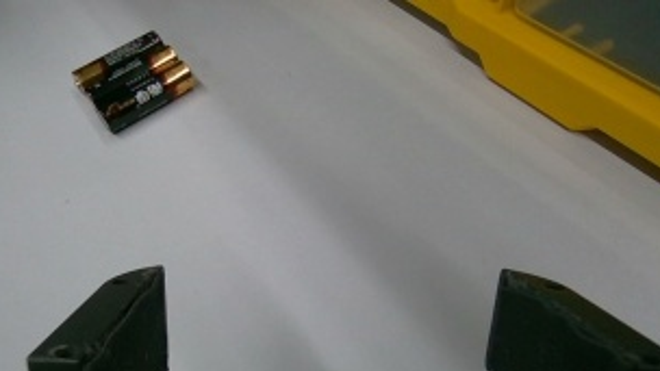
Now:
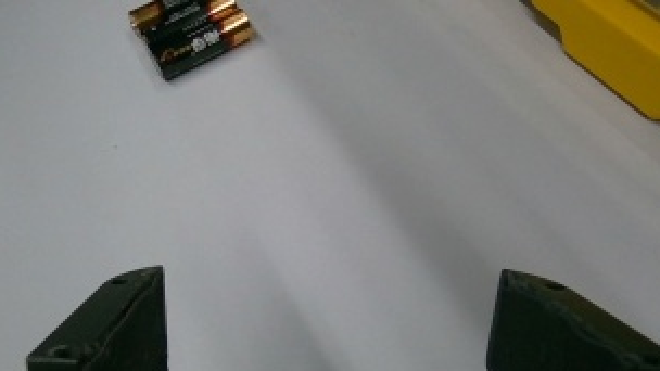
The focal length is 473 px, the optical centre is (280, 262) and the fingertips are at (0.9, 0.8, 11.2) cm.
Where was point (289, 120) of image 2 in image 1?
[237, 161]
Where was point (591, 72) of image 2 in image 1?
[513, 93]
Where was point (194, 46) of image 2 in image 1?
[138, 99]
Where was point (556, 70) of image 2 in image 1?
[482, 93]
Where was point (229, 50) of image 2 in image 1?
[173, 100]
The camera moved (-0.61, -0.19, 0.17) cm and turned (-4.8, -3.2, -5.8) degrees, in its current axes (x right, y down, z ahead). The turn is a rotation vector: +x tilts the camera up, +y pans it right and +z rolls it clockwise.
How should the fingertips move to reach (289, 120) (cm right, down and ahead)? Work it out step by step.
Same point in image 1: (237, 161)
Lens distortion: small
Without the rotation = (237, 161) rotated by (4.8, 3.2, 5.8) degrees = (275, 117)
Parallax in x = 275 − 289 = -14 px
Pixels from centre = 275 − 280 = -5 px
Depth = (focal length × move right − pixels from centre × move ahead) / parallax = (473 × (-0.61) − (-5) × 0.17) / (-14) = (-288.53 − (-0.85)) / (-14) = -287.68 / (-14) = 20.5 cm
Right of the camera = (x − centre x) × depth / focal length = (289 − 280) × 20.5 / 473 = 0.4 cm
Down from the camera = (y − centre y) × depth / focal length = (120 − 262) × 20.5 / 473 = -6.2 cm
From the fingertips = (right, down, depth) − fingertips = (0.4, -6.2, 20.5) − (0.9, 0.8, 11.2) = (-0.5, -7.0, 9.3) cm
Between the fingers? no
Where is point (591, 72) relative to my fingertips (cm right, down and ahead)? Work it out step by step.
Same point in image 1: (513, 93)
Lens distortion: small, but the shift is too small to rely on once the turn is undone
Depth ≈ 20.3 cm
Right of the camera ≈ 13.5 cm
Down from the camera ≈ -8.2 cm
From the fingertips = (right, down, depth) − fingertips = (13.5, -8.2, 20.3) − (0.9, 0.8, 11.2) = (12.6, -9.0, 9.1) cm
Between the fingers? no
